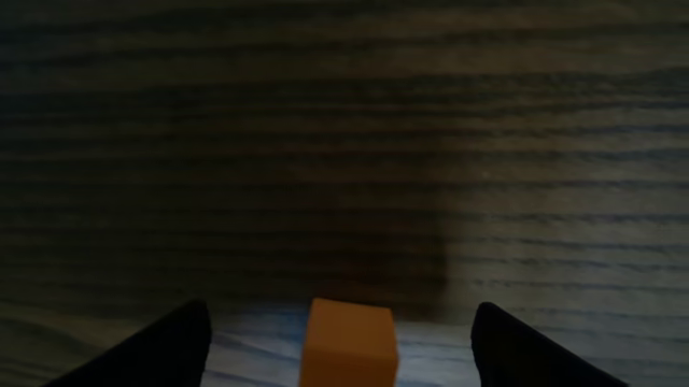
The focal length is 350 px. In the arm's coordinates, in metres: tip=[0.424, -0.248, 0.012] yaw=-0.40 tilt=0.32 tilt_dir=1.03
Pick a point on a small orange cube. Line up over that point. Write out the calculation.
Small orange cube: pixel (350, 343)
Where the gripper would land: (337, 323)
Error right in the image: about 0.003 m
Error up in the image: about -0.003 m
Image right, in the arm's axes = (cos(yaw), sin(yaw)) = (cos(-0.40), sin(-0.40)) = (0.921, -0.389)
Image up, in the arm's axes = (-sin(yaw), cos(yaw)) = (0.389, 0.921)
Move = error right * image right + error up * image up = 0.003 * (0.921, -0.389) + (-0.003) * (0.389, 0.921) = (0.002, -0.004) m
Target = tip + move = (0.424, -0.248) + (0.002, -0.004) = (0.426, -0.252) m
Distance to move = sqrt(0.002^2 + (-0.004)^2) = 0.004 m
Lined up before moving (within 0.02 m)? 0.004 < 0.02, so yes
